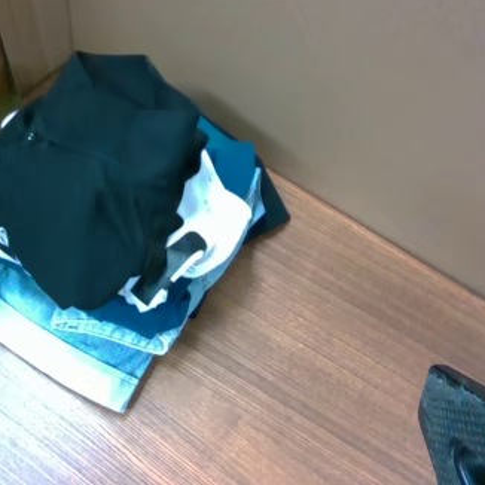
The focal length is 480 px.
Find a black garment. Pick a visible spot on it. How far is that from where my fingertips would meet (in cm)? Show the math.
Where the fingertips would meet: pixel (186, 389), depth ≈ 9.5 cm
Black garment: pixel (69, 189), depth ≈ 38.7 cm
Ahead = object depth - fingertip depth = 38.7 - 9.5 = 29.2 cm
Right of the fingertips ≈ -9.7 cm
Down from the fingertips ≈ -5.7 cm
Straight-line distance = √(ahead² + right² + down²) = √(29.2² + (-9.7)² + (-5.7)²) = 31.3 cm
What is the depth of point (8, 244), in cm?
40.8
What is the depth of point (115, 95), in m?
0.44
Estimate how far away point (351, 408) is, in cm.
49.4
